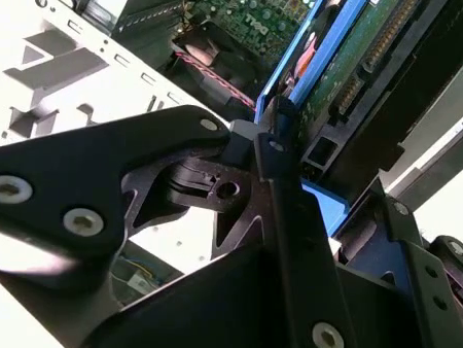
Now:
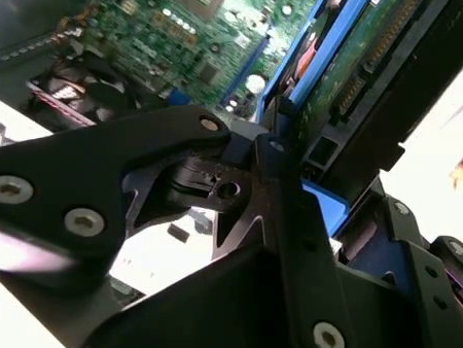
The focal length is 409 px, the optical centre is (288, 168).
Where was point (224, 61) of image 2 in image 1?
hidden
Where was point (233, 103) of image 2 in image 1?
hidden
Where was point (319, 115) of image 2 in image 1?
moved
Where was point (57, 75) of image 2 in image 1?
[188, 41]
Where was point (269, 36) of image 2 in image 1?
hidden
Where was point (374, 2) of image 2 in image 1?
moved
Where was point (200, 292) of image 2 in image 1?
on the gripper
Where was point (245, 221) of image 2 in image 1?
on the gripper
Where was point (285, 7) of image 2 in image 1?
out of view
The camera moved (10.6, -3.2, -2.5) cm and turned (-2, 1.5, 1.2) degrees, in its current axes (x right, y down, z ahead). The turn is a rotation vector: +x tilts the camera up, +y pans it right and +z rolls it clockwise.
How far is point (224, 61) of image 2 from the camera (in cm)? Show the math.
In image 1: hidden, so can't triangulate
Depth ≈ 42.9 cm
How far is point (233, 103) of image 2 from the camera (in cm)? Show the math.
In image 1: hidden, so can't triangulate
Depth ≈ 45.0 cm
